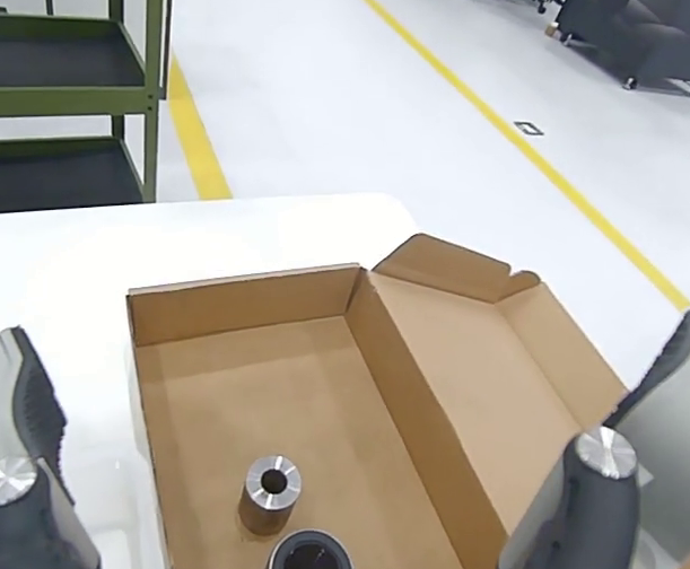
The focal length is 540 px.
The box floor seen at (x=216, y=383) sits 457 mm from the camera.
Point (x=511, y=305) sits 615 mm from the camera.
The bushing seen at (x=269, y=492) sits 374 mm from the camera.
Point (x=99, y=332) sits 469 mm from the camera.
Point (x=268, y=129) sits 1846 mm from the camera.
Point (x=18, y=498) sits 78 mm from the camera.
